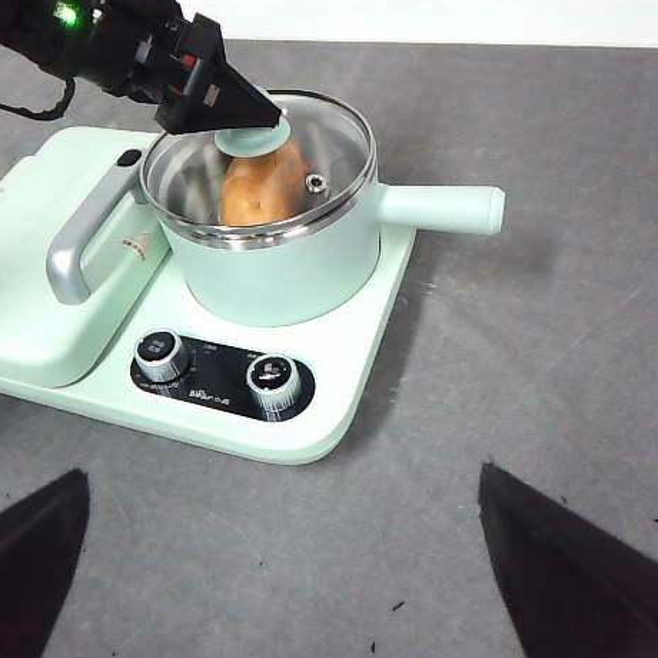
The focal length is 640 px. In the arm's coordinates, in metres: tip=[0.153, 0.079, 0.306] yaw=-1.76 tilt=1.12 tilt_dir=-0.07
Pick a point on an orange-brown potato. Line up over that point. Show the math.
Orange-brown potato: pixel (261, 188)
Where the gripper would land: below the image
Offset right in the image ≈ -0.048 m
Offset up in the image ≈ 0.296 m
Image right, in the arm's axes = (cos(yaw), sin(yaw)) = (cos(-1.76), sin(-1.76)) = (-0.188, -0.982)
Image up, in the arm's axes = (-sin(yaw), cos(yaw)) = (0.982, -0.188)
Move = offset right × image right + offset up × image up = -0.048 × (-0.188, -0.982) + 0.296 × (0.982, -0.188) = (0.300, -0.009) m
New position = tip + move = (0.153, 0.079) + (0.300, -0.009) = (0.453, 0.070) m
Length of the move = √(0.300² + (-0.009)²) = 0.300 m
Lined up to begin with (within 0.02 m)? 0.300 ≥ 0.02, so no
